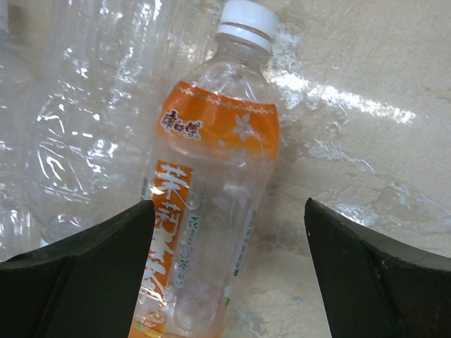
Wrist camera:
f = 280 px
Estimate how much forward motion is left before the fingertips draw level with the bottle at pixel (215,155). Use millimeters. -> I'd say 18mm.
